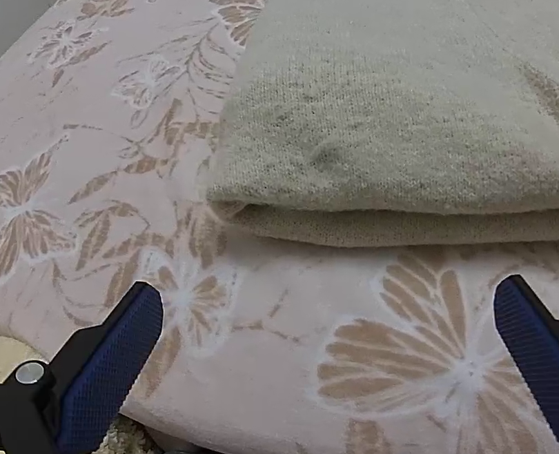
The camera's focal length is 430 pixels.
the spot at pixel (x=161, y=265) camera range:
247 millimeters.
the spot at pixel (x=265, y=183) distance from lens:
204 millimeters.
depth to the spot at pixel (x=403, y=210):
200 millimeters.
the spot at pixel (x=147, y=394) depth estimate:
214 millimeters.
the spot at pixel (x=491, y=239) depth (from camera):
203 millimeters.
the spot at pixel (x=284, y=210) distance from lens:
220 millimeters.
camera depth of the spot at pixel (x=490, y=328):
192 millimeters.
